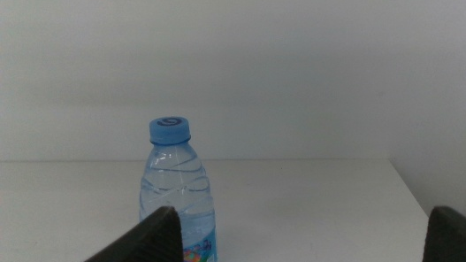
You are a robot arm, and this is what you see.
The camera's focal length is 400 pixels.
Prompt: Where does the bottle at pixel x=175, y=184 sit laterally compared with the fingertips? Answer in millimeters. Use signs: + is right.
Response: -93

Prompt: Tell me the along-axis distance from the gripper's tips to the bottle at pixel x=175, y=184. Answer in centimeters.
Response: 18.7

